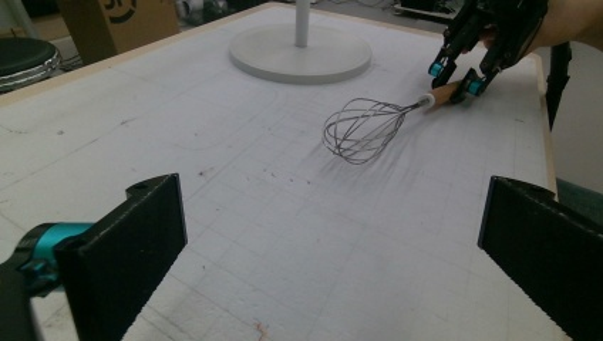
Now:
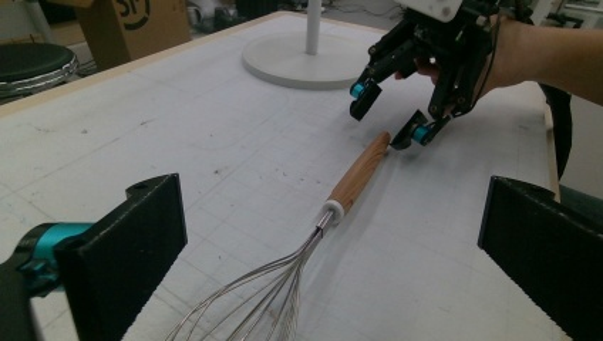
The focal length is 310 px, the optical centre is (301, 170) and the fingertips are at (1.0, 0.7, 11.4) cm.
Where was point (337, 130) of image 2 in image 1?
[328, 126]
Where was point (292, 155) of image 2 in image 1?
[281, 154]
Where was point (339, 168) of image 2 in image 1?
[330, 167]
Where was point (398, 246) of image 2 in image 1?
[393, 249]
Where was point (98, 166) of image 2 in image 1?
[75, 170]
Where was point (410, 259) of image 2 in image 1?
[406, 263]
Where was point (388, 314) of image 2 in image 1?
[383, 325]
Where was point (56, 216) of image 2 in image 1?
[26, 225]
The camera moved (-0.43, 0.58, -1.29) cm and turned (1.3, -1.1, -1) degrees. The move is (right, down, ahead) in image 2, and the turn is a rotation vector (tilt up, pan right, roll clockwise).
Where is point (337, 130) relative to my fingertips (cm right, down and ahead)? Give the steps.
Same point in image 1: (328, 126)
Lens distortion: small
With the camera's turn undone = (328, 126) rotated by (-1.3, 1.1, 1) degrees = (335, 134)
Shift in y = 134 - 130 = 4 px, too small to triangulate
Depth ≈ 33.9 cm
Right of the camera = (x - centre x) × depth / focal length = (337 - 301) × 33.9 / 310 = 3.9 cm
Down from the camera = (y - centre y) × depth / focal length = (130 - 170) × 33.9 / 310 = -4.4 cm
From the fingertips = (right, down, depth) - fingertips = (3.9, -4.4, 33.9) - (1.0, 0.7, 11.4) = (2.9, -5.1, 22.5) cm
Between the fingers? no
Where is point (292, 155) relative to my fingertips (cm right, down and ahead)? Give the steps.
Same point in image 1: (281, 154)
Lens distortion: small
With the camera's turn undone = (281, 154) rotated by (-1.3, 1.1, 1) degrees = (287, 161)
Shift in y = 161 - 155 = 6 px, too small to triangulate
Depth ≈ 29.8 cm
Right of the camera = (x - centre x) × depth / focal length = (292 - 301) × 29.8 / 310 = -0.9 cm
Down from the camera = (y - centre y) × depth / focal length = (155 - 170) × 29.8 / 310 = -1.4 cm
From the fingertips = (right, down, depth) - fingertips = (-0.9, -1.4, 29.8) - (1.0, 0.7, 11.4) = (-1.9, -2.1, 18.4) cm
Between the fingers? no
